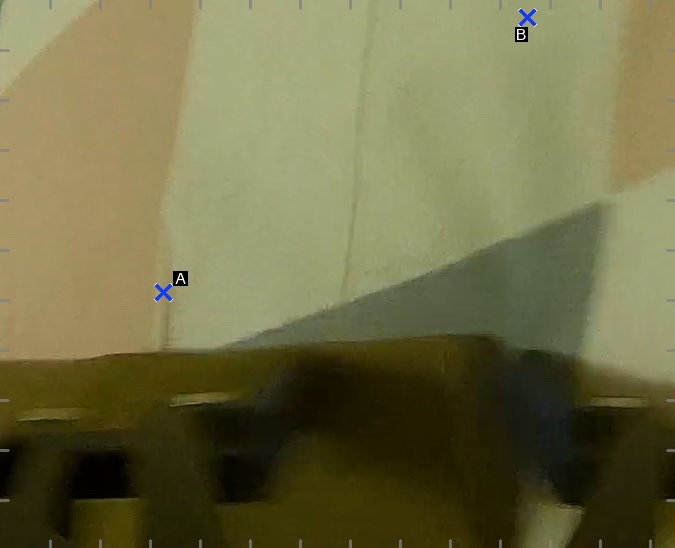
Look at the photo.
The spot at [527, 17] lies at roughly 13.5 centimetres from the camera.
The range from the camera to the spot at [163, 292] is 19.1 centimetres.
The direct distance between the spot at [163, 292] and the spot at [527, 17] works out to 12.1 centimetres.
